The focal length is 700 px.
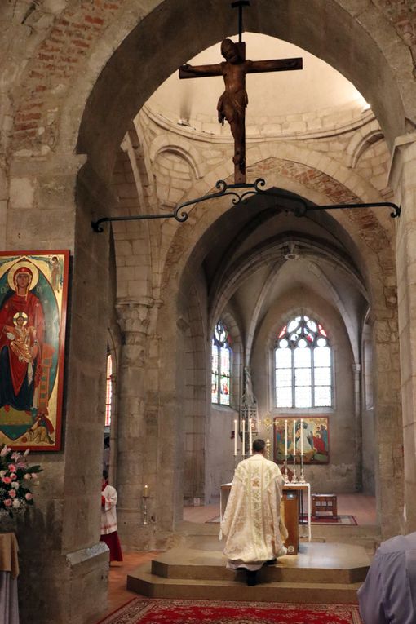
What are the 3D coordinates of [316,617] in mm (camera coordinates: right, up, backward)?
(1074, -3016, -6934)

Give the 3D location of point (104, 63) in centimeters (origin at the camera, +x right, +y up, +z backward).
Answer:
(-102, 245, -693)

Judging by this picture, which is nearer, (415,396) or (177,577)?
(415,396)

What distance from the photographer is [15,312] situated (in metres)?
6.48

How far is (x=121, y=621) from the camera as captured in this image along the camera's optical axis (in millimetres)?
6570

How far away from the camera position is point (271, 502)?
8383 millimetres

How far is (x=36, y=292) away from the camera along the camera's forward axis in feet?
21.3

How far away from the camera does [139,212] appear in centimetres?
1295

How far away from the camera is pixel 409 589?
2545mm

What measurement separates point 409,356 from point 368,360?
58.5 ft

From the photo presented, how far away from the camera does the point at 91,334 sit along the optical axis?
7.07 m

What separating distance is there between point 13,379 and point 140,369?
22.3ft

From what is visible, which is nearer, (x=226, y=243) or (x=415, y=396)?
(x=415, y=396)

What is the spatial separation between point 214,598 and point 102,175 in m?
4.83

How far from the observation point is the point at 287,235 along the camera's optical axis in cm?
1839

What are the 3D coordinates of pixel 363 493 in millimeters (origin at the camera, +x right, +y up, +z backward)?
(5133, -5982, -23234)

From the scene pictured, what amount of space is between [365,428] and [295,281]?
5.63 meters

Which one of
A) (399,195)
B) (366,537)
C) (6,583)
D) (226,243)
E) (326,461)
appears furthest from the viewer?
(326,461)

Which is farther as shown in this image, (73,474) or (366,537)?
(366,537)

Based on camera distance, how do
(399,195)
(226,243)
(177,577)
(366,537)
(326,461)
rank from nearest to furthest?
1. (399,195)
2. (177,577)
3. (366,537)
4. (226,243)
5. (326,461)

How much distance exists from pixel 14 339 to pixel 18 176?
1626 mm

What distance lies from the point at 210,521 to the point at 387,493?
382 cm

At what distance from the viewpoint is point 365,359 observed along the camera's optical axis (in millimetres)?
23484
